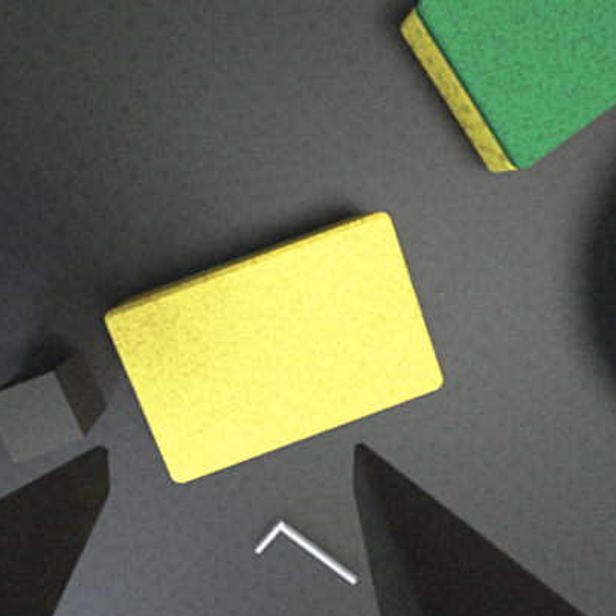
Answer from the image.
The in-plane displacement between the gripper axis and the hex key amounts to two centimetres right and ten centimetres down.
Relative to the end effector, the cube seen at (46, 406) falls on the left.
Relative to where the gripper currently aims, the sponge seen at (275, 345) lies one centimetre right and zero centimetres up.
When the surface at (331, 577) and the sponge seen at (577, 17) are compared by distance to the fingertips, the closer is the surface at (331, 577).
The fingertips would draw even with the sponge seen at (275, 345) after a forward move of eight centimetres.
